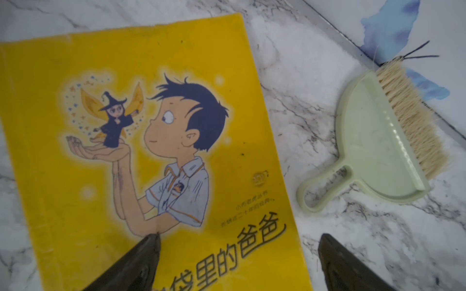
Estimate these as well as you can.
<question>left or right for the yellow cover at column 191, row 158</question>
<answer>left</answer>
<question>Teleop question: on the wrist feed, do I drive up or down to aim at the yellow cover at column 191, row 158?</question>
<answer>up</answer>
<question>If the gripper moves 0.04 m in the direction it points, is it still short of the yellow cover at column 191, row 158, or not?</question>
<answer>nope</answer>
